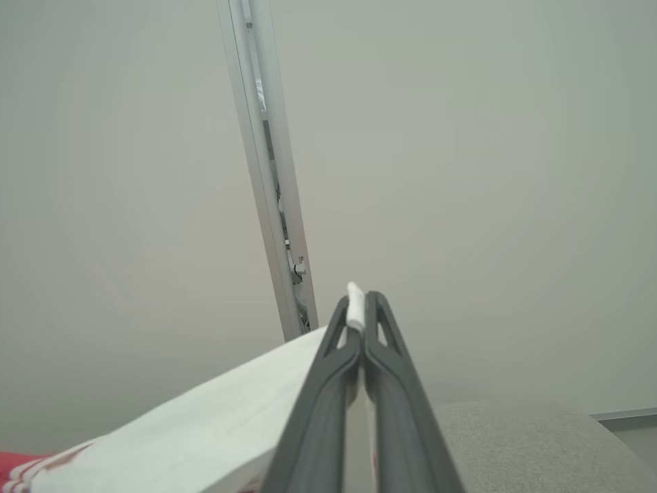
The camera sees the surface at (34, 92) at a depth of 58.5 cm.
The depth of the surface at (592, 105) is 51.6 cm.
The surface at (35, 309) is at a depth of 67.9 cm.
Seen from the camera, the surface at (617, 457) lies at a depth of 28.4 cm.
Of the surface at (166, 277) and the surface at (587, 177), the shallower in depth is the surface at (587, 177).
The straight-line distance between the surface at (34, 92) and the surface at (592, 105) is 89.7 cm.
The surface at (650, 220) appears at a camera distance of 54.7 cm.
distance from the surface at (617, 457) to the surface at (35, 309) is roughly 93.9 cm
